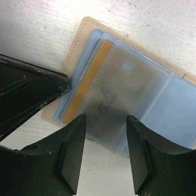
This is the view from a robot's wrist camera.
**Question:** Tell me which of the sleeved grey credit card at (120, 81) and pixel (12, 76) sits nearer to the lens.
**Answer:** Pixel (12, 76)

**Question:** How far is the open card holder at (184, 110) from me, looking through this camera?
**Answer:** 6.2 in

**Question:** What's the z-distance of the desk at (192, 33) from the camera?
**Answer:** 5.4 in

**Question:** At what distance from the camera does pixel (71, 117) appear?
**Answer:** 6.4 in

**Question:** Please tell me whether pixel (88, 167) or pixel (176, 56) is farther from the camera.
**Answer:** Pixel (88, 167)

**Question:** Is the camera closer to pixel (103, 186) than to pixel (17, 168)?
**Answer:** No

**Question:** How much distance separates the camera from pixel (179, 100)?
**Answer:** 6.1 in

